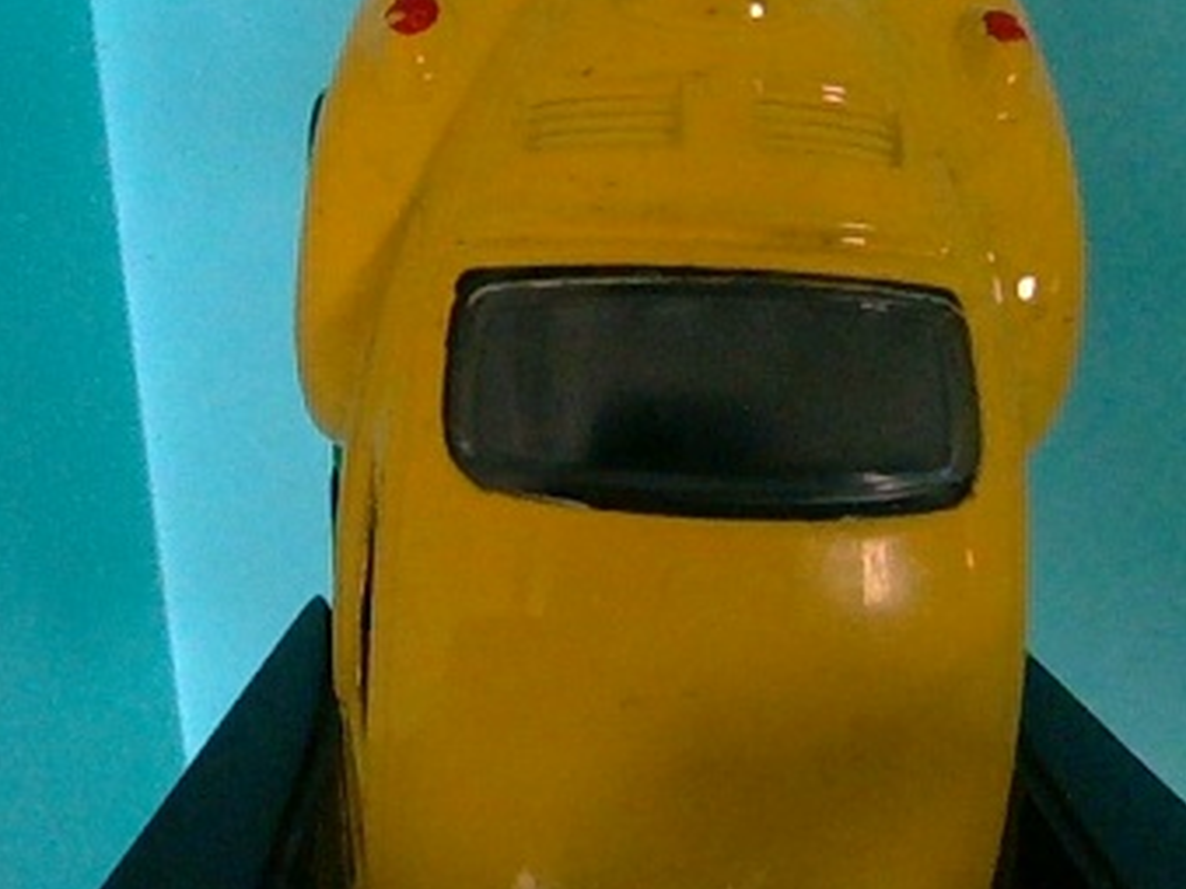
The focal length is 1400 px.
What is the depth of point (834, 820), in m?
0.068
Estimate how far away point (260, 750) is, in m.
0.074
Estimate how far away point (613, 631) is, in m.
0.066
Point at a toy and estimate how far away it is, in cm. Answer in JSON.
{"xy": [676, 505], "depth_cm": 6.6}
